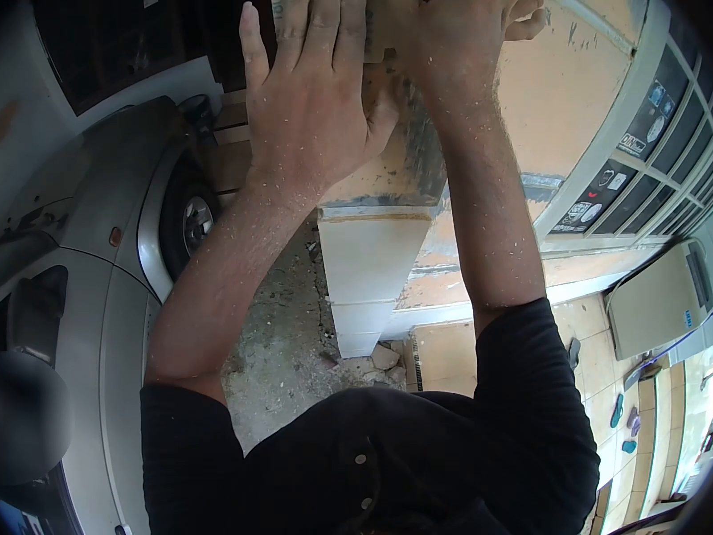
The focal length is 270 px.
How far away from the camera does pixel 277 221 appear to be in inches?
7.67

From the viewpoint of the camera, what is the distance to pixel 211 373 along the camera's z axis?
0.818 feet

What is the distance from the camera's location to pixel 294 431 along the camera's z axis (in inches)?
13.00

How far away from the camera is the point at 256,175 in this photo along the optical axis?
0.182 m

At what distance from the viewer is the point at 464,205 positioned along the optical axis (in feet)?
0.686

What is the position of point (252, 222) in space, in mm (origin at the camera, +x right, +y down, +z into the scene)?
(-77, -34, 191)

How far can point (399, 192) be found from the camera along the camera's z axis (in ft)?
1.053

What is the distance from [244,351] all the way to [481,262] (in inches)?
60.48

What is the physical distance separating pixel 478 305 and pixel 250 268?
0.821ft

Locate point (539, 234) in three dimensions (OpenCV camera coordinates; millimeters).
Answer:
(484, -86, 601)

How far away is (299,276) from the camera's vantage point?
1.655 metres

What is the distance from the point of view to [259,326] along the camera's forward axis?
4.977 feet

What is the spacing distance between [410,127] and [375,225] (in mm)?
161

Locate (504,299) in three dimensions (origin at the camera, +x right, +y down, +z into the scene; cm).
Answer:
(15.5, 3.3, 25.4)

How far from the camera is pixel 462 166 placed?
0.172 metres
